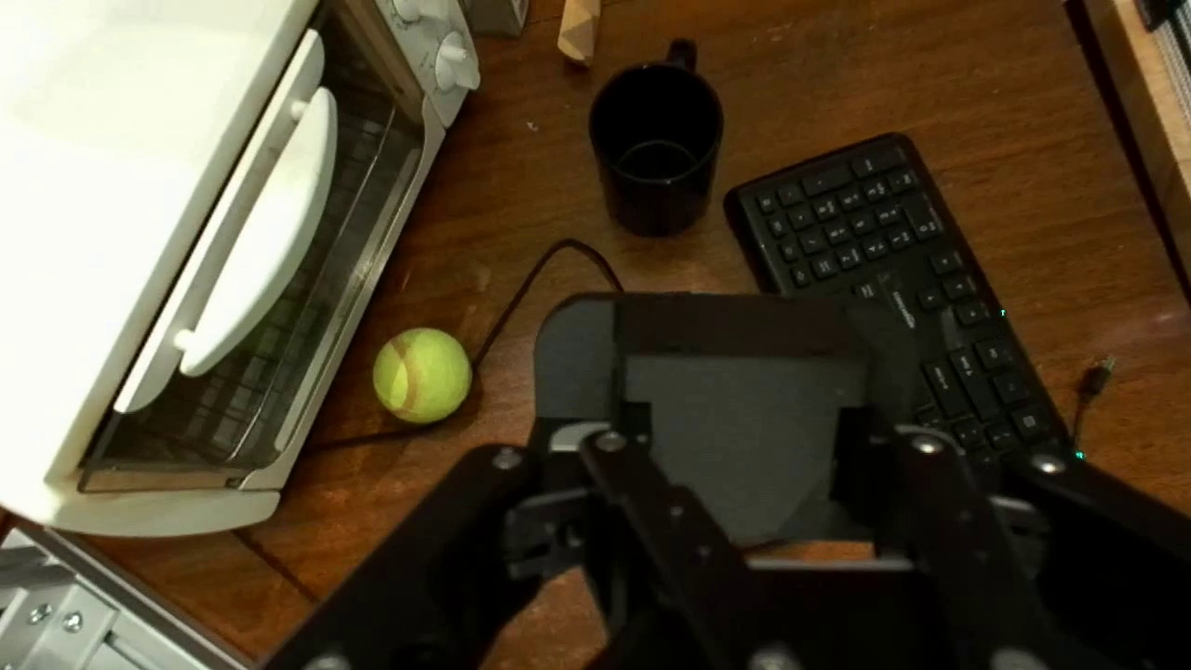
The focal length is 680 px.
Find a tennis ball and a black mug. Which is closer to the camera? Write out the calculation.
Tennis ball: at (421, 375), depth ≈ 43.3 cm
Black mug: at (656, 140), depth ≈ 50.0 cm
Depths: 43.3 < 50.0
Answer: tennis ball
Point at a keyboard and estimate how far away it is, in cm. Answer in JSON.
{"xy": [837, 214], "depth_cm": 46.9}
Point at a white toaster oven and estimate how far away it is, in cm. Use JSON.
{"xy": [140, 186], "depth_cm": 31.3}
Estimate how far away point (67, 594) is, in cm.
43.1
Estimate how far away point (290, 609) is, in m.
0.467
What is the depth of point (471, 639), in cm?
9.9
